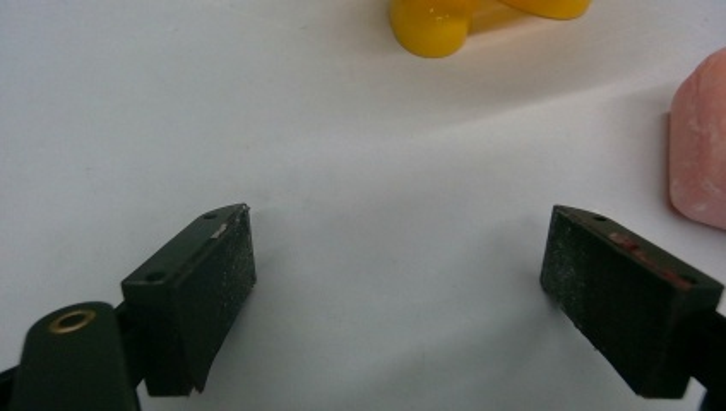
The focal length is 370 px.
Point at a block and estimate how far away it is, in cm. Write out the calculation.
Position in the image: (701, 146)
Opposite edges: (696, 69), (696, 221)
Size in the image = 221 - 69 = 152 px
Real size ≈ 4.2 cm
Depth = focal length · real size / size in the image = 370 · 4.2 / 152 = 10.2 cm
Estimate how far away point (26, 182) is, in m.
0.11
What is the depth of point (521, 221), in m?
0.11
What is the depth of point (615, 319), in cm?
6.9
